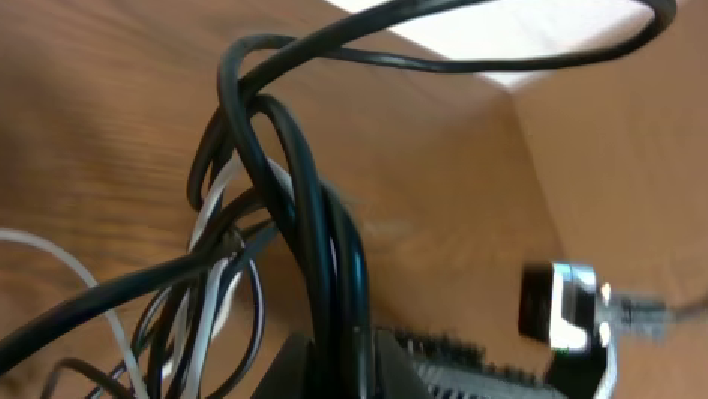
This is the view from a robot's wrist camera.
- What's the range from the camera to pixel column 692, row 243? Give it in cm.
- ~78.1 centimeters
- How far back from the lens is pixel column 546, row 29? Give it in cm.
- ~81.5 centimeters
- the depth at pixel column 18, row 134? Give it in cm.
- ~30.7 centimeters
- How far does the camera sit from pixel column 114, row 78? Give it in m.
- ~0.370 meters
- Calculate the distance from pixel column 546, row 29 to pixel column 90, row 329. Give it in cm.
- ~79.8 centimeters
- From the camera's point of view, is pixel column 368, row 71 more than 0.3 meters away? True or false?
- true
